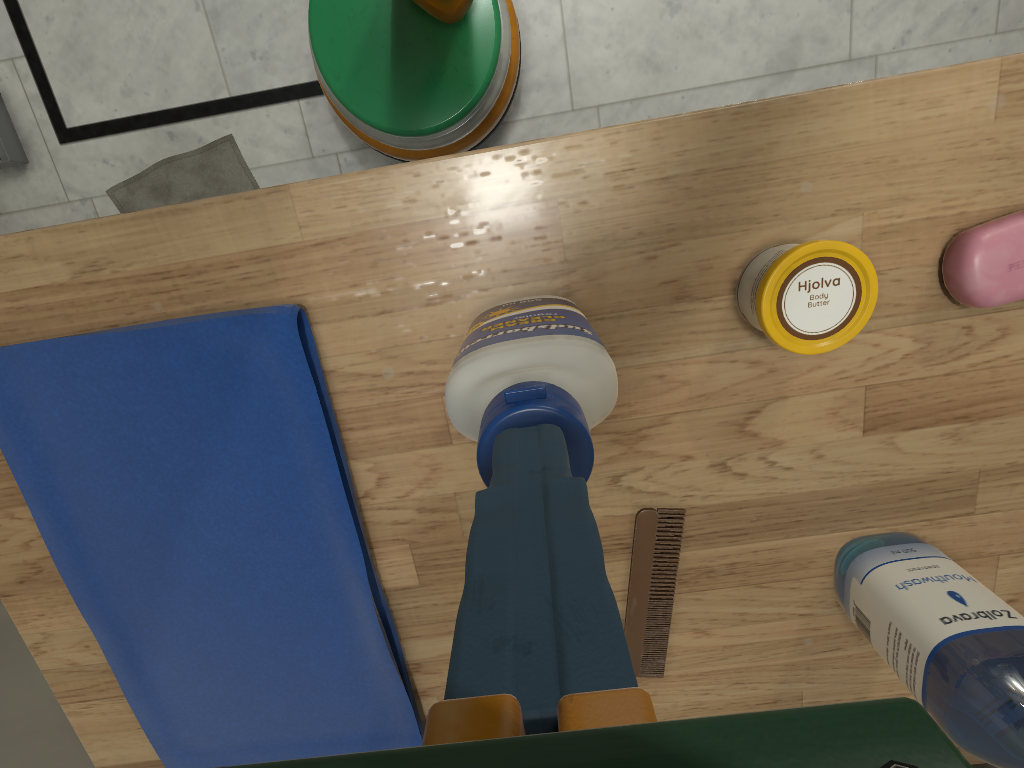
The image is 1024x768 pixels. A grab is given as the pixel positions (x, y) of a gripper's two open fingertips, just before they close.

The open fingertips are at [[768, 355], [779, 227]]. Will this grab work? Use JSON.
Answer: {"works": true}

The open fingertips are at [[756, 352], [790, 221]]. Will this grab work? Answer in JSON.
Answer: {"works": true}

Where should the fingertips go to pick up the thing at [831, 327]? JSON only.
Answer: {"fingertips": [[766, 354], [822, 223]]}

